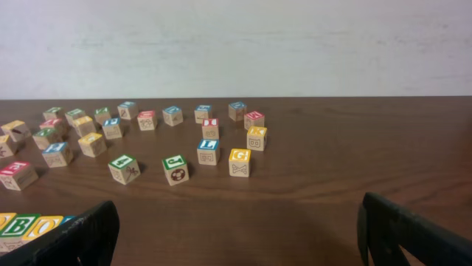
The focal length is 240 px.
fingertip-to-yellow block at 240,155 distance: 10.3 inches
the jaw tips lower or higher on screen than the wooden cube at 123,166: lower
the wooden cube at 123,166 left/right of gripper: left
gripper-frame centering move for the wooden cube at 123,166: left 6.3 inches, down 4.6 inches
